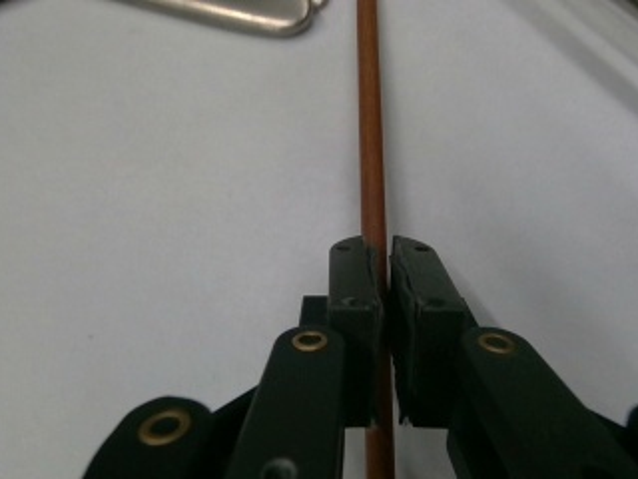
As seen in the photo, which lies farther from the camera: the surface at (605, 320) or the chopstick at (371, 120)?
chopstick at (371, 120)

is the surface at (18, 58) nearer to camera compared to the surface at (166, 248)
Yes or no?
No.

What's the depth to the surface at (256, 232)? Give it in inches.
5.2

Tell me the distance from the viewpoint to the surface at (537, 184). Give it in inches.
5.0

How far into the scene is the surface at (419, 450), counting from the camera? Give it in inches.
3.3

